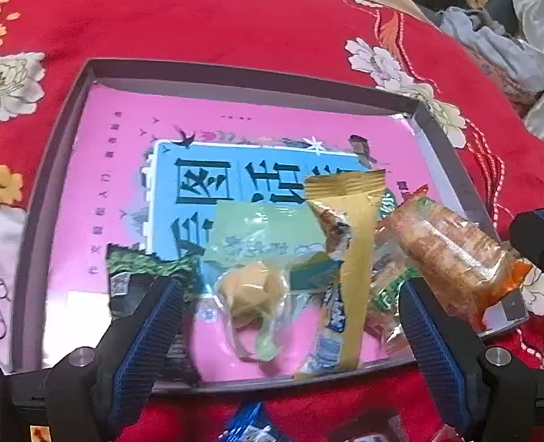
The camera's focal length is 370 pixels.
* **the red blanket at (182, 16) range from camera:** 35.4 cm.
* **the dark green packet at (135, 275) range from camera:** 16.8 cm.
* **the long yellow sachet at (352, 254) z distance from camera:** 15.8 cm.
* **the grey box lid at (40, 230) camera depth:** 17.1 cm.
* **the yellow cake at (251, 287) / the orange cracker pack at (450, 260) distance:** 11.5 cm.
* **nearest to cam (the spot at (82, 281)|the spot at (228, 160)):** The spot at (82, 281).
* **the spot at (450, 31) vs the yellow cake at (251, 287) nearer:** The yellow cake at (251, 287).
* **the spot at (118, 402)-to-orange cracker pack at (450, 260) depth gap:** 12.5 cm.
